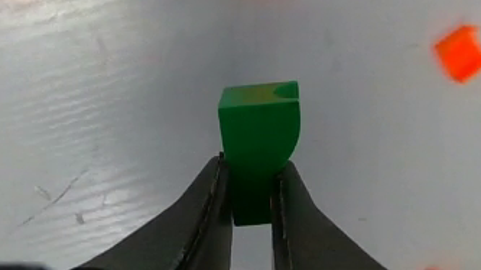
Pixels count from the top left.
how big is the green brick at x=259, y=126 lengthwise
Use a full sentence. The longest measurement of the green brick at x=259, y=126 is around 3.5 cm.
how far away is the white table at x=104, y=71 from the green brick at x=259, y=126
Use a full sentence. The real-world distance between the green brick at x=259, y=126 and the white table at x=104, y=71 is approximately 8.7 cm.
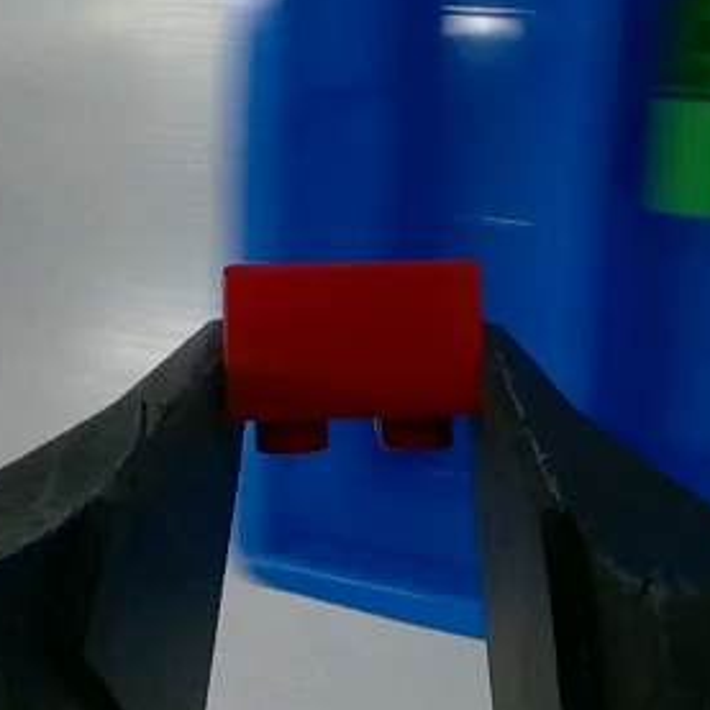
how big is the red lego at x=352, y=339 lengthwise
Use a full sentence. The longest measurement of the red lego at x=352, y=339 is around 3.3 cm.
how far away is the blue bin at x=344, y=547 from the red lego at x=352, y=339
Use a full sentence. The real-world distance between the red lego at x=352, y=339 and the blue bin at x=344, y=547 is approximately 17.7 cm.
